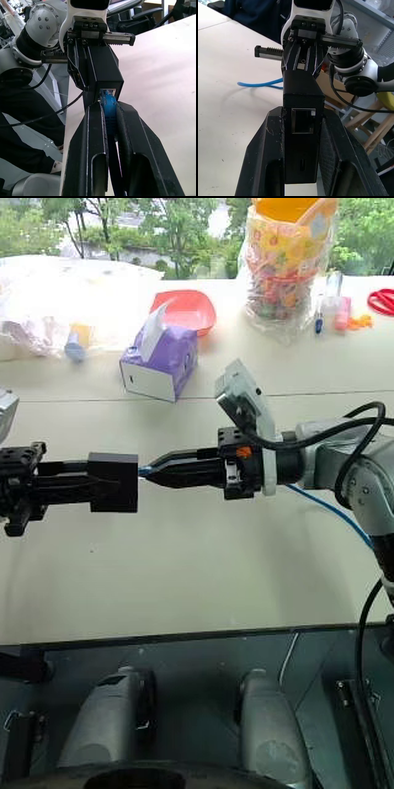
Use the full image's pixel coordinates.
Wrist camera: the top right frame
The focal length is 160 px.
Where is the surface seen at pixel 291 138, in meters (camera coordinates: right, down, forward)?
(-0.002, 0.021, 0.082)

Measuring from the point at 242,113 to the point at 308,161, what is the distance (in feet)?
0.706

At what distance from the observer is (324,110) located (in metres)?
0.081

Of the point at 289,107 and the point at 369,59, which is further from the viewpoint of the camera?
the point at 369,59

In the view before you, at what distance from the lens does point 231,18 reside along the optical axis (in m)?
0.737

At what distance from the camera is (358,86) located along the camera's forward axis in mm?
340

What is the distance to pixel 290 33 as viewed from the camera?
16.6 cm

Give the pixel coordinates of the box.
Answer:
[302, 122]

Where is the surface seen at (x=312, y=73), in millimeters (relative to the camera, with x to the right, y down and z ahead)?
(15, -23, 150)

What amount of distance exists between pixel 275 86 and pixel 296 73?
0.996ft

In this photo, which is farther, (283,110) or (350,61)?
(350,61)

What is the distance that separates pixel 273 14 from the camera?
840mm

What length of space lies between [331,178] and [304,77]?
0.194 ft

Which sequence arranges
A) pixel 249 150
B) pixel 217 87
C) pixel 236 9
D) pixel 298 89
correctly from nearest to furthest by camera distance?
pixel 249 150
pixel 298 89
pixel 217 87
pixel 236 9

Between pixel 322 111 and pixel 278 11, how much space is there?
2.906ft

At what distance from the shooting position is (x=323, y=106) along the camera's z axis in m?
0.080

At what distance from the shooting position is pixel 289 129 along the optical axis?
8.1cm

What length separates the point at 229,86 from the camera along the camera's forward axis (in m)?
0.322
